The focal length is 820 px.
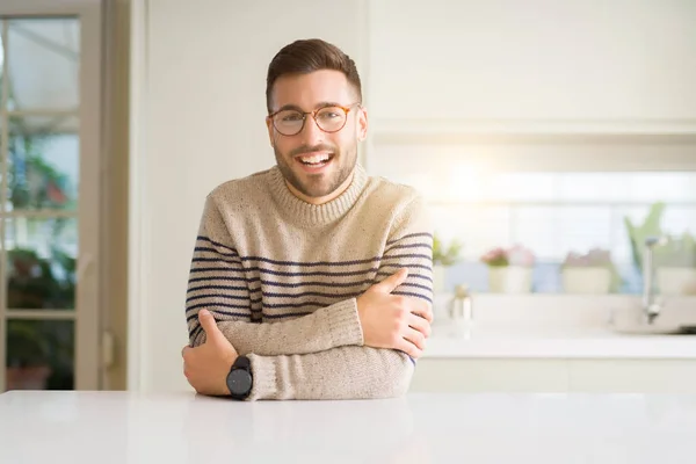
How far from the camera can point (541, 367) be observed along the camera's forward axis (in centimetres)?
255

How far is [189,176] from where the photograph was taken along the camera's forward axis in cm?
266

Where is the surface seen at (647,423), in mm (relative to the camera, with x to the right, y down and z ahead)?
(396, 254, 1087)

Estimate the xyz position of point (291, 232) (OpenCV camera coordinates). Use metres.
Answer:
(-0.11, 0.00, 1.57)

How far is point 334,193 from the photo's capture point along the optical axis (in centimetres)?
159

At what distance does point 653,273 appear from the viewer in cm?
324

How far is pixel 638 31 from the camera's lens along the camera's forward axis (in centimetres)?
296

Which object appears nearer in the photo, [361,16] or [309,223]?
[309,223]

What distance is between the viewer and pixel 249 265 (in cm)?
155

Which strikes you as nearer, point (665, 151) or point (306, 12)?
point (306, 12)

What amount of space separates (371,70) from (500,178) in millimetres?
744

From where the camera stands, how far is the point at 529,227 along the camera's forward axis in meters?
3.28

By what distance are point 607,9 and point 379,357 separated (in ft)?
6.73

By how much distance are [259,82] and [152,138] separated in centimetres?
39

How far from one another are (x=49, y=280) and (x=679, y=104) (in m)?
2.34

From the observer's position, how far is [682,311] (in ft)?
10.4

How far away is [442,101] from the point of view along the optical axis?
292 cm

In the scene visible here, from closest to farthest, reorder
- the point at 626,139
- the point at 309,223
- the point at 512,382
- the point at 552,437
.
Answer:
the point at 552,437
the point at 309,223
the point at 512,382
the point at 626,139

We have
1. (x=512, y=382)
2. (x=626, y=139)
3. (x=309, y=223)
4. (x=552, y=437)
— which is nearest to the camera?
(x=552, y=437)

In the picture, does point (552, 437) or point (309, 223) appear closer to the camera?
point (552, 437)

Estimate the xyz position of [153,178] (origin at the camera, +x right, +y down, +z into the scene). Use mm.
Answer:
(-628, -174, 2658)

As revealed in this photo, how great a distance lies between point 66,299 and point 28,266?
0.64 ft

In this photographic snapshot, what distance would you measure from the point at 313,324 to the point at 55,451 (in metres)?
0.57
